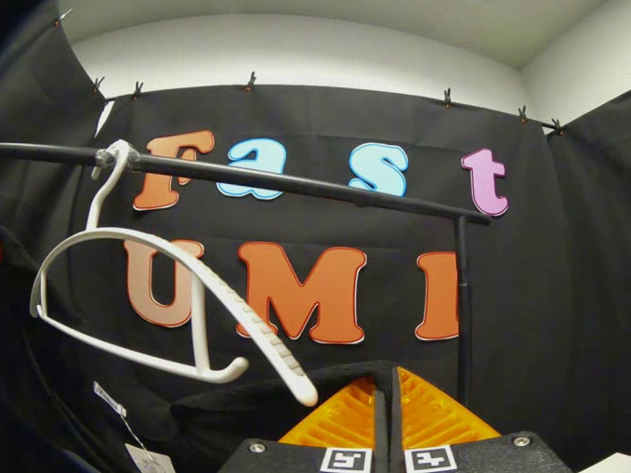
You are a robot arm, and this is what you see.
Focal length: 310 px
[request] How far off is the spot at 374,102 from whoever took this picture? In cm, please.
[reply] 103.8
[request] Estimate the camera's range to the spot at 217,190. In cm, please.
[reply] 94.7
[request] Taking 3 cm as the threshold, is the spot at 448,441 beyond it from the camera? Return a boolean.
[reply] True
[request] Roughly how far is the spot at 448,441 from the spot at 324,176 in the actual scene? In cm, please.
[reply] 93.1
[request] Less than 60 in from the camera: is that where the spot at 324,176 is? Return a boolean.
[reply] True
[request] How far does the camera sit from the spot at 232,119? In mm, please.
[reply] 1022
